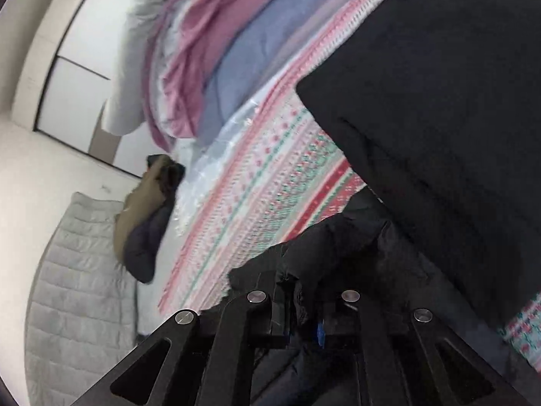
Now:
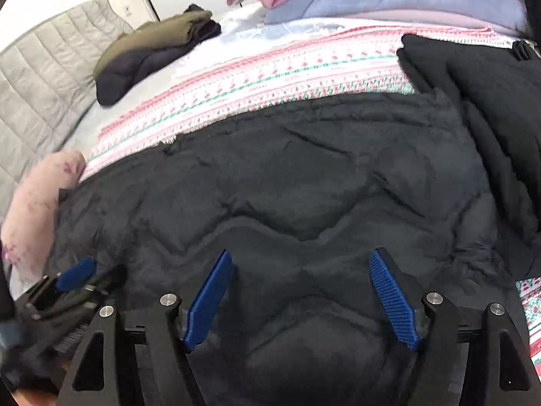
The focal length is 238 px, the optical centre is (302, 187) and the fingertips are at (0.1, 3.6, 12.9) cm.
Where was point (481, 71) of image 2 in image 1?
[368, 92]
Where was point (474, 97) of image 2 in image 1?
[376, 142]
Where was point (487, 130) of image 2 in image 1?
[406, 184]
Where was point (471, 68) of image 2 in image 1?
[354, 102]
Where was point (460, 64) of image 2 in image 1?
[343, 105]
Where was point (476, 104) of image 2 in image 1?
[383, 149]
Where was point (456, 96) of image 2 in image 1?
[361, 153]
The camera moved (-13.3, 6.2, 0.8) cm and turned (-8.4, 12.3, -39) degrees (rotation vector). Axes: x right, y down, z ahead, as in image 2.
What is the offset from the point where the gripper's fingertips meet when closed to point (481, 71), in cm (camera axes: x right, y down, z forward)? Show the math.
In image 1: (368, 92)
Lens distortion: too large to triangulate
Depth by eye ≈ 17.9 cm
Right of the camera ≈ 19.3 cm
Down from the camera ≈ -12.5 cm
Offset = (right, down, depth) − fingertips = (19.3, -12.5, 17.9) − (0.1, 3.6, 12.9) = (19.2, -16.1, 5.0) cm
If I closed now, would that point be between the fingertips? no
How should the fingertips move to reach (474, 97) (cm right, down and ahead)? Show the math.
In image 1: (376, 142)
Lens distortion: too large to triangulate
Depth by eye ≈ 18.0 cm
Right of the camera ≈ 17.4 cm
Down from the camera ≈ -9.0 cm
Offset = (right, down, depth) − fingertips = (17.4, -9.0, 18.0) − (0.1, 3.6, 12.9) = (17.3, -12.6, 5.1) cm
If I closed now, would that point be between the fingertips? no
